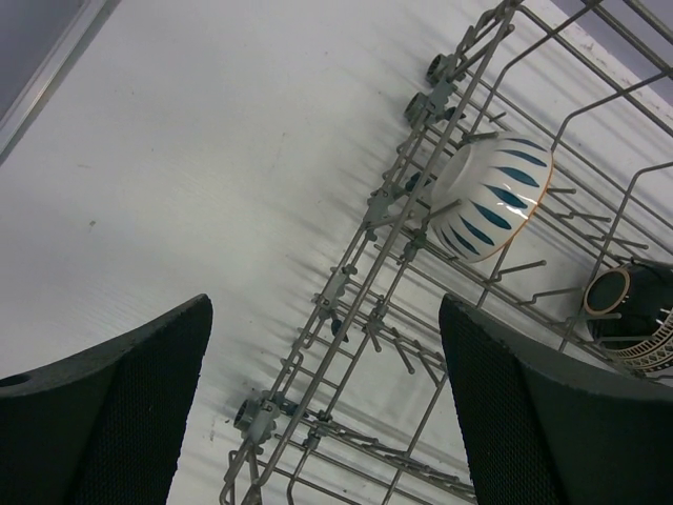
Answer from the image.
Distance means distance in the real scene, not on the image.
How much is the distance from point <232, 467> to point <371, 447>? 6.0 inches or so.
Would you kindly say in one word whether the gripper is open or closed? Open
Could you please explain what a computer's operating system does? An operating system manages a computer's hardware and lets other programs run on it.
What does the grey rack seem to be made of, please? The rack seems to be made of metal wire.
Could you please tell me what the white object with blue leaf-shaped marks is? A bowl
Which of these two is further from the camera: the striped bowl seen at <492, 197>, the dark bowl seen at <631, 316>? The dark bowl, by depth.
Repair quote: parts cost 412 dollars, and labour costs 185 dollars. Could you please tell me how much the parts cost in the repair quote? 412 dollars
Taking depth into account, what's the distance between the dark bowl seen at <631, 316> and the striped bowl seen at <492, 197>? Around 7.8 inches.
